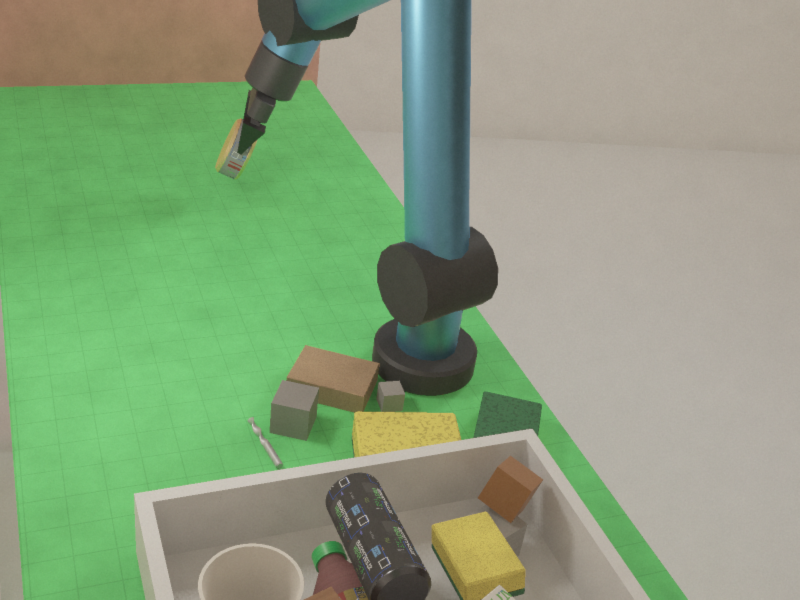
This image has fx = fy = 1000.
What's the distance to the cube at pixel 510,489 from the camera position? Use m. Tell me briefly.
That's 0.95m.
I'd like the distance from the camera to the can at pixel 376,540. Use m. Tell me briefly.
Around 0.83m.
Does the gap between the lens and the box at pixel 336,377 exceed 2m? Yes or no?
no
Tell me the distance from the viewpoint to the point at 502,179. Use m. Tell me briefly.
I'd estimate 3.66m.
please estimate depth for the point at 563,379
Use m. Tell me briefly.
The point at 563,379 sits about 2.68m away.
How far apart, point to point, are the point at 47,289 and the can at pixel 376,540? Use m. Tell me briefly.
Approximately 0.65m.
